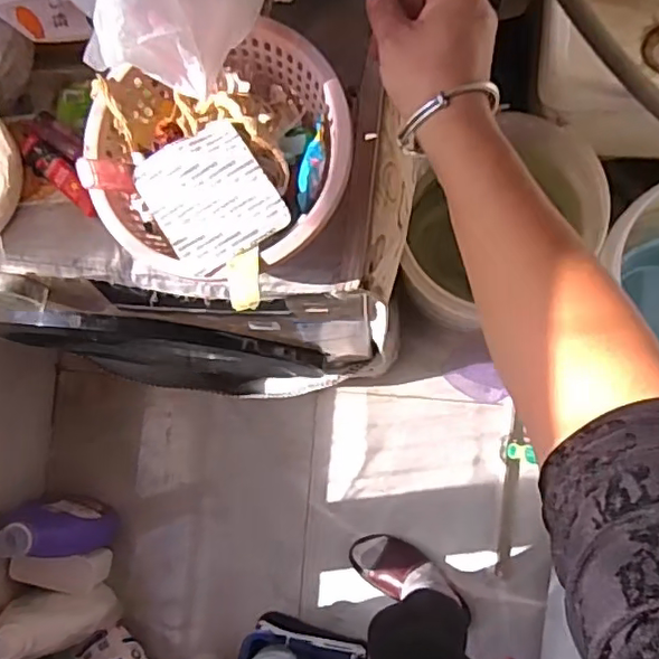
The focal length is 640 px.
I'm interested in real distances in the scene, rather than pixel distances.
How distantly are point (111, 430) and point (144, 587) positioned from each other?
36.4 cm

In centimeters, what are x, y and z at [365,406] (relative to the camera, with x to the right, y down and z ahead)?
(6.9, 15.9, 127.7)

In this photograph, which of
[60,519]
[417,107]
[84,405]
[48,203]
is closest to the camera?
[417,107]

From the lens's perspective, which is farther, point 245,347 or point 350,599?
point 350,599

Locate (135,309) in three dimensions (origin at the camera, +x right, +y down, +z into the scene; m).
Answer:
(-0.182, -0.017, 0.588)

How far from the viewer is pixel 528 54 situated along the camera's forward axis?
0.952 m

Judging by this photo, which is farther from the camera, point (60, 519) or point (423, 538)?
point (423, 538)

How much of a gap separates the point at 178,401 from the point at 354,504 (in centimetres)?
42.8

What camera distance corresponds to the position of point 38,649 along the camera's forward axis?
104.7 centimetres

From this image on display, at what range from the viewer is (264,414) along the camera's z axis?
1.316 m

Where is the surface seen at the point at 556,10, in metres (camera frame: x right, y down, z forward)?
(0.284, -0.398, 0.849)

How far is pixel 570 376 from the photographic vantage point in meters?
0.334

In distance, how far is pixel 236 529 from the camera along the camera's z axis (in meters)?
1.304

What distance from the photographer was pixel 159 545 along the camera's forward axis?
1318 millimetres

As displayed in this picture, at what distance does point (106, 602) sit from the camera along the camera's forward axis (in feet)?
3.899

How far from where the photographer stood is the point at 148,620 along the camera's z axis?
126.9 centimetres

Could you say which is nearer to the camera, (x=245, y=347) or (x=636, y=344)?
(x=636, y=344)

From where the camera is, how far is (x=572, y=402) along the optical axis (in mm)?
332

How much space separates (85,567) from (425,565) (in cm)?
65.7

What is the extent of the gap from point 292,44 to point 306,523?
1028mm

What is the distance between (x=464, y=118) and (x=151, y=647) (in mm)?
1238

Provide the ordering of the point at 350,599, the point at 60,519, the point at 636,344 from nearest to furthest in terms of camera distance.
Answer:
the point at 636,344
the point at 60,519
the point at 350,599

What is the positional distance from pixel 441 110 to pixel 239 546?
1113mm
